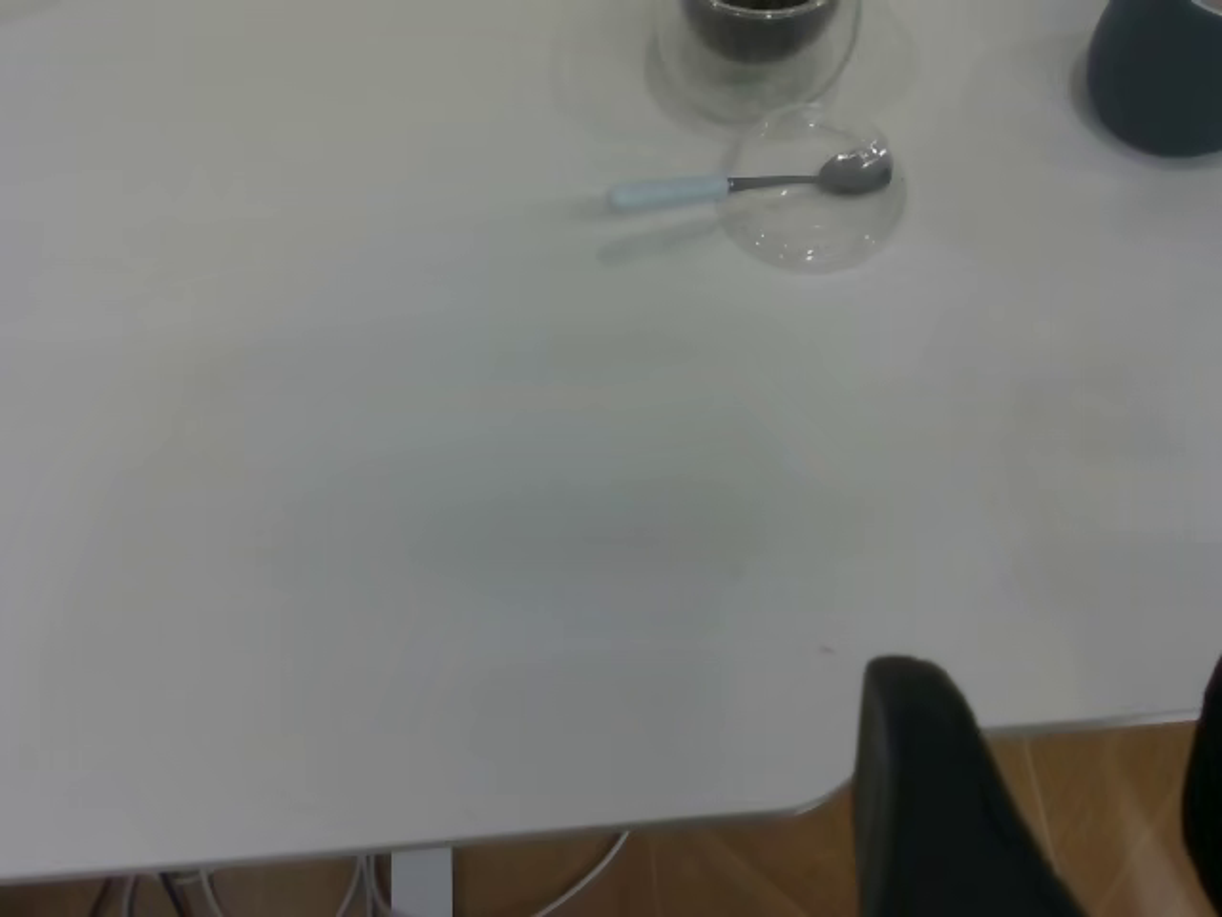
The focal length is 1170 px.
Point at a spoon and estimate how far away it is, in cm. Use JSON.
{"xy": [854, 172], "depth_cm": 57.2}
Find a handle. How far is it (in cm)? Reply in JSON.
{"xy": [669, 191], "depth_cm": 57.0}
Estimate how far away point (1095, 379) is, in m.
0.529
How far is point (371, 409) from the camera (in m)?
0.526
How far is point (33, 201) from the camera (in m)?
0.575
